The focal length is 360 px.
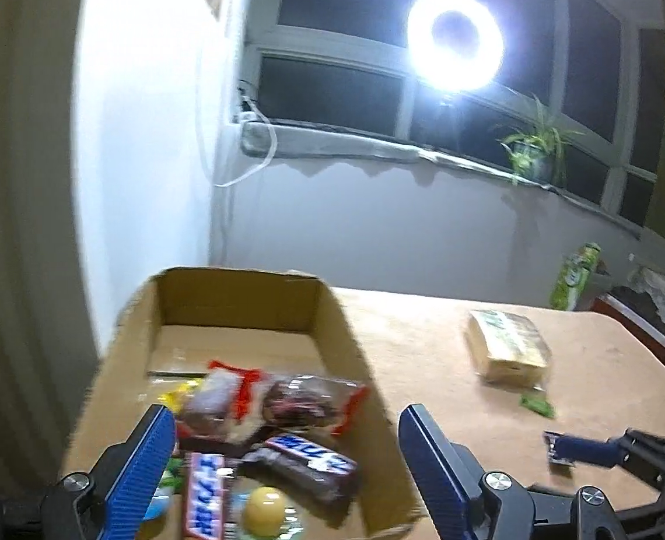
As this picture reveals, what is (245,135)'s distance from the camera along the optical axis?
74.3 cm

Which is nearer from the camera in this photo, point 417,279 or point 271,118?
point 417,279

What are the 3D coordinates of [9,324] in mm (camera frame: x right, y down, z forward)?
(-206, 28, 159)

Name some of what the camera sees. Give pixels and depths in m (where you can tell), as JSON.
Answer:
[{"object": "cardboard box", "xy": [354, 346], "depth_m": 0.260}, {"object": "green carton", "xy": [574, 276], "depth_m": 1.018}, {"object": "clear cup", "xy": [266, 505]}]

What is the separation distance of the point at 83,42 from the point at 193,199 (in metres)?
0.427

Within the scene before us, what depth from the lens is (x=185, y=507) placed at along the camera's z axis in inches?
5.58

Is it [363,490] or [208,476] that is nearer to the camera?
[208,476]

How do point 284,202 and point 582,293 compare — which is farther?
point 582,293

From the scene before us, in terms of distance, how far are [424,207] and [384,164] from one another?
6.06 inches

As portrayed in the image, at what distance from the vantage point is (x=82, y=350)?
0.576 feet

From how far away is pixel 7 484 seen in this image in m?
0.188

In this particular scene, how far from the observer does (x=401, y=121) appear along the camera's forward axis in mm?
1548

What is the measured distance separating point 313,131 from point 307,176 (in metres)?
0.109

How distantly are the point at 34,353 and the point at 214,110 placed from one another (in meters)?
0.585

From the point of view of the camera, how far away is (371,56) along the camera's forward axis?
4.592 feet

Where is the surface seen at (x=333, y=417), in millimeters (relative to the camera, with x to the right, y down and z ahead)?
(2, 97, 224)

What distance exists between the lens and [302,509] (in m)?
0.179

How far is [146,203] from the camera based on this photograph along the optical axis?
0.959 ft
